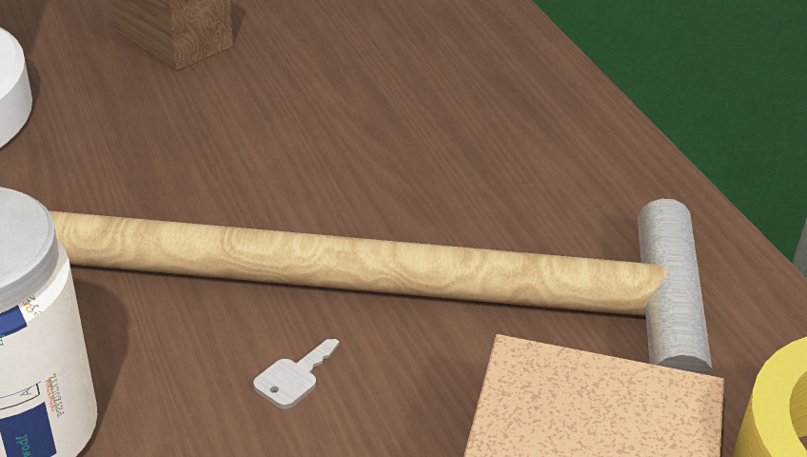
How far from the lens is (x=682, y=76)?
95.78 inches

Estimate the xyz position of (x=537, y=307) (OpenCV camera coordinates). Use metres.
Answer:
(0.064, 0.038, 0.575)

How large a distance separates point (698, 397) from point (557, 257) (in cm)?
10.4

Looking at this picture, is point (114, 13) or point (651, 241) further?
point (114, 13)

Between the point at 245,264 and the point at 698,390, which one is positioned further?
the point at 245,264

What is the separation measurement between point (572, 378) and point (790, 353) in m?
0.089

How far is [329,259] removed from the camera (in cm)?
56.4

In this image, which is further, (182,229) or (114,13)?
(114,13)

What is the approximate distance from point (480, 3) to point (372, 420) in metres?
0.375

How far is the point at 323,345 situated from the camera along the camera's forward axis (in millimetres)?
547

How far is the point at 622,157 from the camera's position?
0.672 meters

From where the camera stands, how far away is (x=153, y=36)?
726 mm

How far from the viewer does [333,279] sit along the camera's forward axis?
566 mm

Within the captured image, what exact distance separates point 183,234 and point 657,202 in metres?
0.235

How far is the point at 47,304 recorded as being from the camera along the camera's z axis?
43.8 cm

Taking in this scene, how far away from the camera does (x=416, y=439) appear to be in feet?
1.672

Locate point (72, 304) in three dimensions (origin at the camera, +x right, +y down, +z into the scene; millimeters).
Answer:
(-127, 29, 460)
